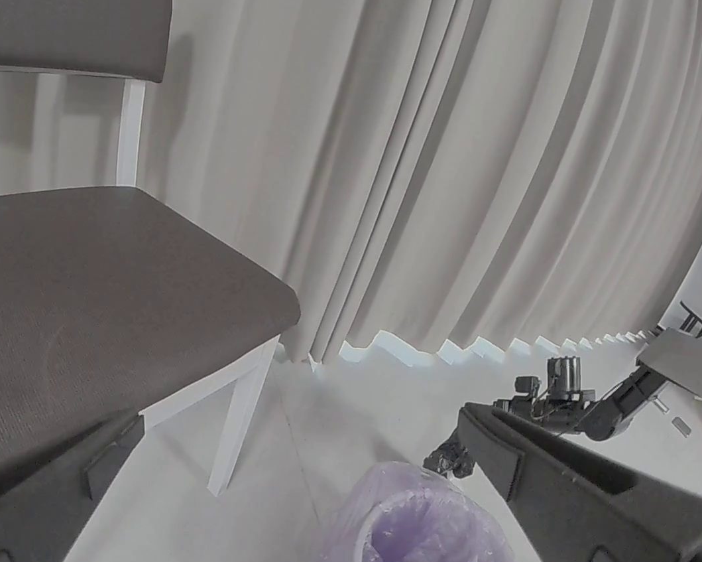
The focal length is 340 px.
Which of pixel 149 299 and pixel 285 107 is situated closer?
pixel 149 299

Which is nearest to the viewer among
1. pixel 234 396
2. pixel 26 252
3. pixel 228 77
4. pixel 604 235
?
pixel 26 252

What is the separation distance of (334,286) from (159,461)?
0.519m

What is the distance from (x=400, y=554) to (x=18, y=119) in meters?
0.986

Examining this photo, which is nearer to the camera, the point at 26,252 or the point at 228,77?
the point at 26,252

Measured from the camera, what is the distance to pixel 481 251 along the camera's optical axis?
37.82 inches

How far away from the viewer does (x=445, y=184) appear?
0.822 m

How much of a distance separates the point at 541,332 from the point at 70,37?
181.6 cm

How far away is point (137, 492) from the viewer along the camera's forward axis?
0.464 m

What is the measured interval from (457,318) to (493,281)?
0.178 m

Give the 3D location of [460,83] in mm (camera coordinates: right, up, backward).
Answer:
(268, 446, -713)

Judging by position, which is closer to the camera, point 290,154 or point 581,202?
point 290,154

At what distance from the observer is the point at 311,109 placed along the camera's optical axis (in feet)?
1.888

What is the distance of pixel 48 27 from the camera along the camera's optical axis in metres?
0.238

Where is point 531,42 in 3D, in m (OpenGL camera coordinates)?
(0.486, 0.582, -0.709)

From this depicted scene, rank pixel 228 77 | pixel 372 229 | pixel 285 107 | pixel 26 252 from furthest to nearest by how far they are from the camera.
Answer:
1. pixel 372 229
2. pixel 285 107
3. pixel 228 77
4. pixel 26 252

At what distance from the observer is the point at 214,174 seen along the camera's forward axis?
585 mm

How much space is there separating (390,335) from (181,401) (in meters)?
0.918

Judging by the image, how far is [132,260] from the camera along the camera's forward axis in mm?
292

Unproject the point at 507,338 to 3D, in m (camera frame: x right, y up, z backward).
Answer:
(0.616, -0.228, -1.315)

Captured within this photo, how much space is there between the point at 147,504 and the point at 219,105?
69.4 centimetres

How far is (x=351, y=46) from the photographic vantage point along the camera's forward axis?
1.733 ft

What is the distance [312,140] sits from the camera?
23.66 inches
